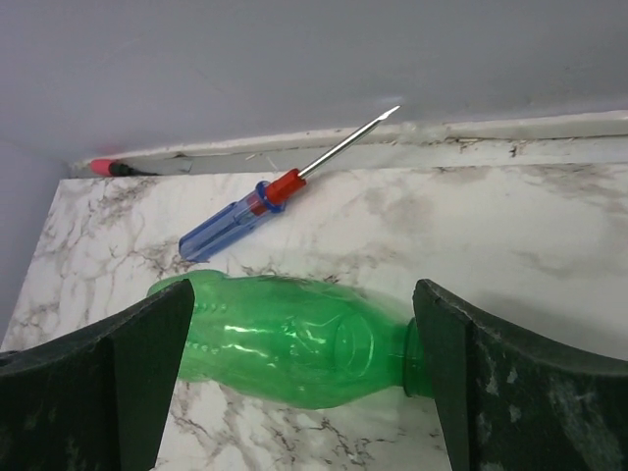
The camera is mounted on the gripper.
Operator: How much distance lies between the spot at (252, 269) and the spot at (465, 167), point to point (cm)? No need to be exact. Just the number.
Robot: 15
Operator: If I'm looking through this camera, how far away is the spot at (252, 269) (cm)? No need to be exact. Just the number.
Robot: 26
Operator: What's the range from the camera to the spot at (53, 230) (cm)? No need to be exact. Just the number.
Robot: 55
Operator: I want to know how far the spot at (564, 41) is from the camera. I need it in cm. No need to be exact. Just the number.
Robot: 14
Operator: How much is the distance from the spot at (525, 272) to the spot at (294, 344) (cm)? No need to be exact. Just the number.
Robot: 10
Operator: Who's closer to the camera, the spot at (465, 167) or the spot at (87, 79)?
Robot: spot at (465, 167)
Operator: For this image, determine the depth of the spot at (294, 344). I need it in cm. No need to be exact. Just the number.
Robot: 16
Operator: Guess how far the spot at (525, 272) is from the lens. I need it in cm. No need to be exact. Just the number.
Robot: 16
